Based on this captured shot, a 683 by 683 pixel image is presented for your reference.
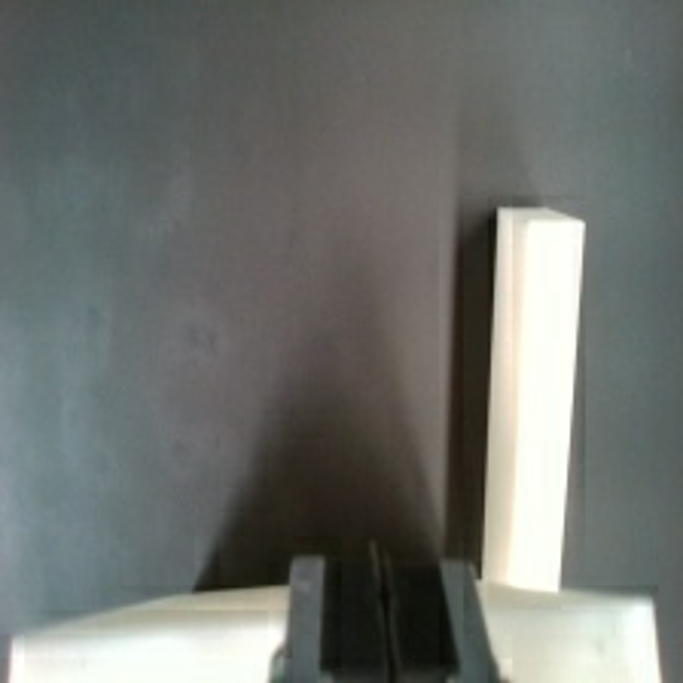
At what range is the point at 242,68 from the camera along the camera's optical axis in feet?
0.612

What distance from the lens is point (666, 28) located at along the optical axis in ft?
0.645

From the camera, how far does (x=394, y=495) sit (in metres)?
0.215

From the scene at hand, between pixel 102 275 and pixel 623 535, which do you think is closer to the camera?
pixel 102 275

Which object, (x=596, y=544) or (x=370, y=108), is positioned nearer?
(x=370, y=108)

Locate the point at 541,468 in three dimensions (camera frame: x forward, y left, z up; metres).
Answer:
(0.185, -0.075, -0.029)

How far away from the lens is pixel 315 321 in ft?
0.662

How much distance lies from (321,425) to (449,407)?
2.21 inches

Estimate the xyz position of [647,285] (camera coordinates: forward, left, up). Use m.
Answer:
(0.210, -0.131, 0.012)

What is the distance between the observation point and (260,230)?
0.195m

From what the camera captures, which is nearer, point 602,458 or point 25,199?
point 25,199

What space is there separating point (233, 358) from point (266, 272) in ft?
0.082

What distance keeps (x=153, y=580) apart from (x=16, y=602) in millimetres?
59

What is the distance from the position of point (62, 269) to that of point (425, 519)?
0.533 feet

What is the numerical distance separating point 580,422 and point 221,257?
162 millimetres

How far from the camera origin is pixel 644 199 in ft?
0.673

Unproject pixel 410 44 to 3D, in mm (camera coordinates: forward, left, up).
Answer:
(190, -25, 65)

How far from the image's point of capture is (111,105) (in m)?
0.185

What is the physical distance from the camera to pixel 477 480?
0.216m

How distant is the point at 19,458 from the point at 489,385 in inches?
7.84

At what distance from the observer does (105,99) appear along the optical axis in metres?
0.185
